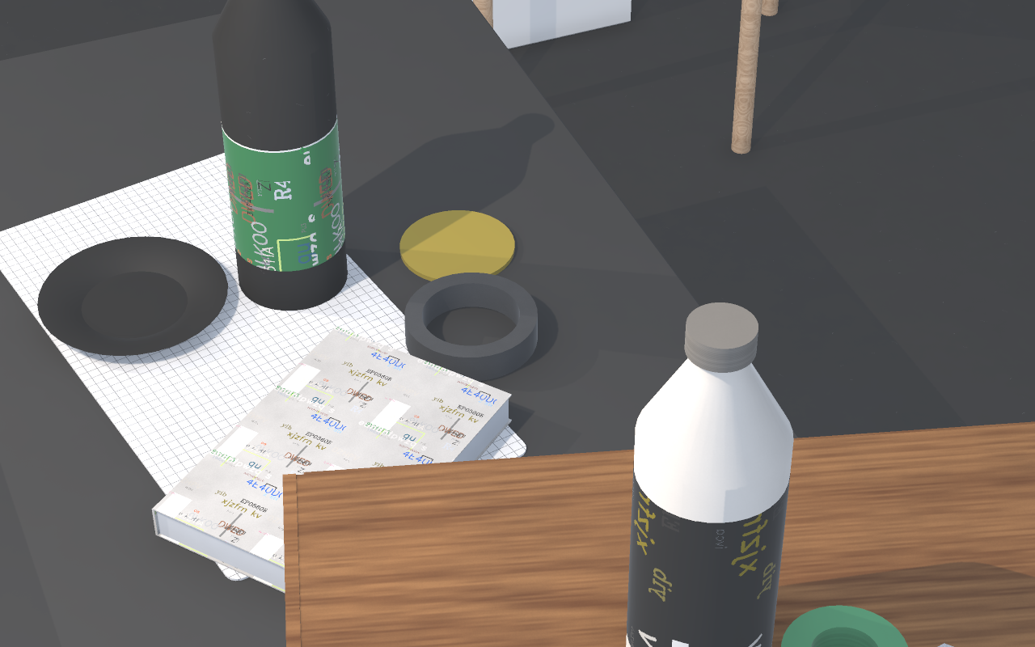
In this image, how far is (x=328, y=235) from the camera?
1711 millimetres

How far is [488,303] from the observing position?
1736 millimetres

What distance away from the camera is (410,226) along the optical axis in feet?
5.96

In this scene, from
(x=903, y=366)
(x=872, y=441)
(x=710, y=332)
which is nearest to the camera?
(x=710, y=332)

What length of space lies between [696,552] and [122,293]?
0.90 m

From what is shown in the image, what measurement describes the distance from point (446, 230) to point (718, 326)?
92.2 cm

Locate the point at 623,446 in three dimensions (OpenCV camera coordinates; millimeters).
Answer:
(79, 91, 1620)

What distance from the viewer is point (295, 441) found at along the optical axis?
158.3 centimetres

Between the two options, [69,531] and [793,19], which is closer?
[69,531]

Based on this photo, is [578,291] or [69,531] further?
[578,291]

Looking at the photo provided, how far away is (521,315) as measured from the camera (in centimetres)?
169.5

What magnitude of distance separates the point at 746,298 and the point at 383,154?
110.7 cm

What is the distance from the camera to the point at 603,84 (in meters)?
3.31

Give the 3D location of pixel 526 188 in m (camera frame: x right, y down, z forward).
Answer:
(0.008, -0.115, 1.865)

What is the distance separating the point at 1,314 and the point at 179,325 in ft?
0.49

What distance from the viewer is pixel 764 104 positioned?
10.727ft

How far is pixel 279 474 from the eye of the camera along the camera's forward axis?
1.56 metres
